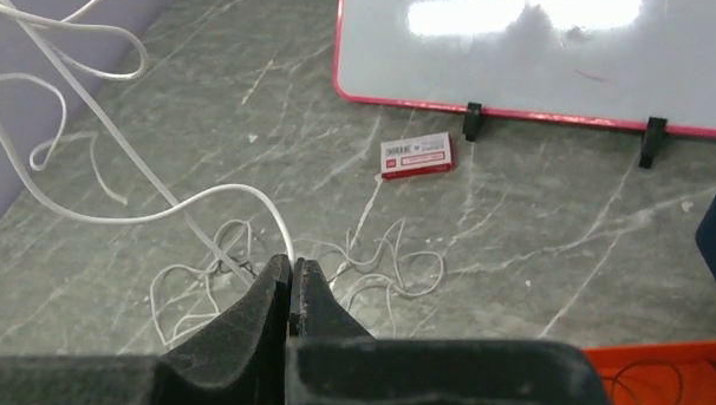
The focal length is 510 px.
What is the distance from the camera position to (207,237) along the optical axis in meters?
0.527

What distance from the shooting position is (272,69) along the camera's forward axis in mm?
672

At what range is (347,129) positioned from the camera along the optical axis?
1.899 feet

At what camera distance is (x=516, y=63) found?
48.8 cm

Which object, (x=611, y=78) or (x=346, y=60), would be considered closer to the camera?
(x=611, y=78)

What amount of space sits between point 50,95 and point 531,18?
0.652 m

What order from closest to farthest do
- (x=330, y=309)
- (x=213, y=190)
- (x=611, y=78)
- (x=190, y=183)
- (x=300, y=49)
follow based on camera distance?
(x=330, y=309)
(x=611, y=78)
(x=213, y=190)
(x=190, y=183)
(x=300, y=49)

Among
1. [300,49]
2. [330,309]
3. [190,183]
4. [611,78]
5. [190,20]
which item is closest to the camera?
[330,309]

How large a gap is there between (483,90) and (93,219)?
46.2 centimetres

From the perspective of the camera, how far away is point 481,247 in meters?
0.462

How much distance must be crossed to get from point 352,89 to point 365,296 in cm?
24.1

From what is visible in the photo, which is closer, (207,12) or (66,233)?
(66,233)

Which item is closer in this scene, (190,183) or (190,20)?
(190,183)

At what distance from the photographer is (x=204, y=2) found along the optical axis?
80.8 cm

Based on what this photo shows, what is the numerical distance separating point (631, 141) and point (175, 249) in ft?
1.526

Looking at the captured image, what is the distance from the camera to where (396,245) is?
0.484m

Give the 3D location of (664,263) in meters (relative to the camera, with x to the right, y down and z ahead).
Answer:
(0.237, 0.048, 0.415)

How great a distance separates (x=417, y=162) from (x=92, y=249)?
39.4 cm

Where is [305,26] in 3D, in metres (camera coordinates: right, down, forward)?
(-0.074, -0.241, 0.702)

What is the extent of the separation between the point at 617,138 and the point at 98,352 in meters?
0.547

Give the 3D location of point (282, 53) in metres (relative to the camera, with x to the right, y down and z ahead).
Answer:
(-0.102, -0.199, 0.684)

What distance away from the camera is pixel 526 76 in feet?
1.595

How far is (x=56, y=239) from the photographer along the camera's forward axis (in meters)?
0.614
